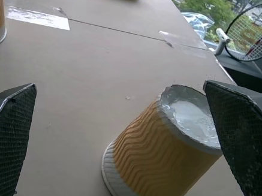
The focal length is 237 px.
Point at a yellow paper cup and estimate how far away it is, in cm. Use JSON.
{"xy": [163, 148], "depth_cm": 15.2}
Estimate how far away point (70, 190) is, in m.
0.17
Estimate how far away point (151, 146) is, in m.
0.16
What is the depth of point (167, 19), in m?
0.49
